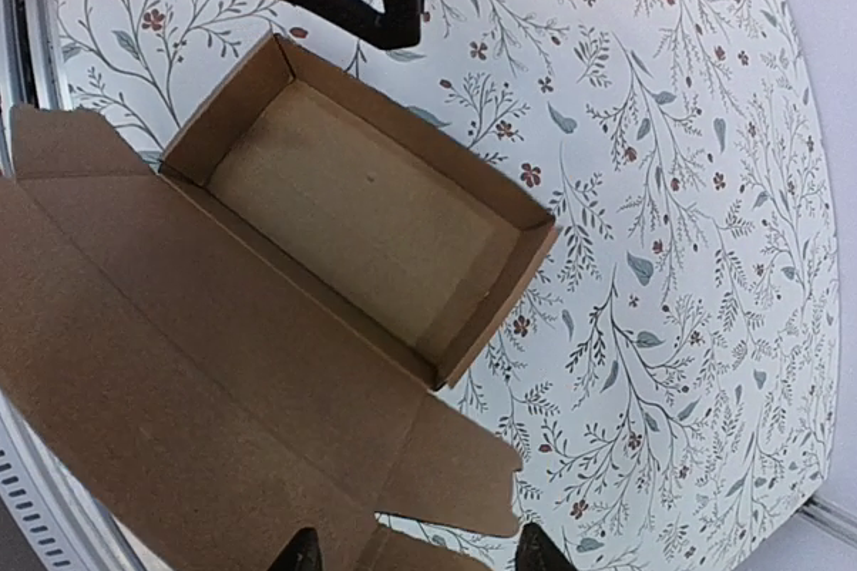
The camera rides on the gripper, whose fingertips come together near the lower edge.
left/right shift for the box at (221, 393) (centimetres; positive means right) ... -5.5
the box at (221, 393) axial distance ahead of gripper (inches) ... 1.7
